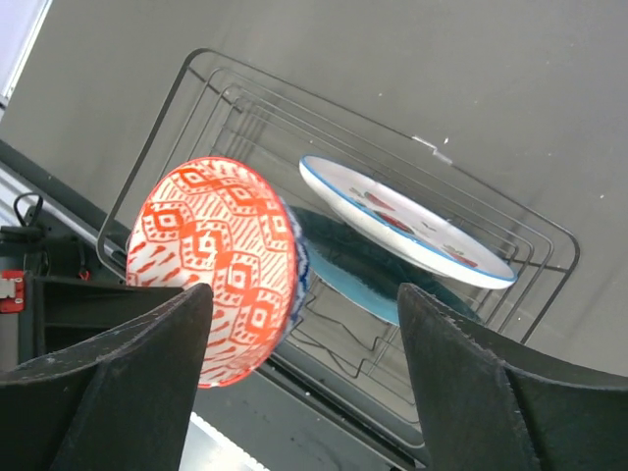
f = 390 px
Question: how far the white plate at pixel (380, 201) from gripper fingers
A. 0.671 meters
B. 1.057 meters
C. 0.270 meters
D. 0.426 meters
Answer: C.

